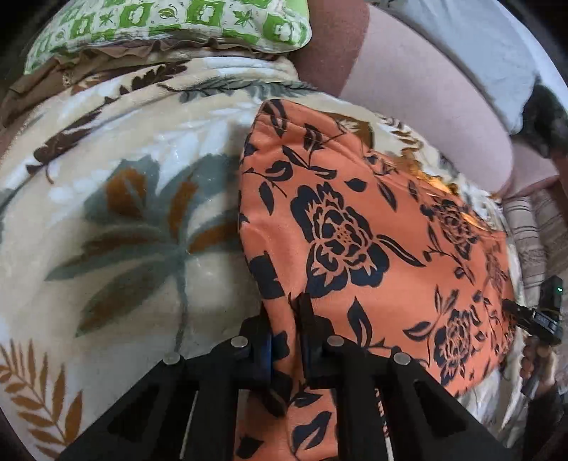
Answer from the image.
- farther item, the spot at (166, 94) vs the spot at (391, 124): the spot at (391, 124)
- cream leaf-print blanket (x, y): (124, 220)
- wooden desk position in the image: wooden desk not found
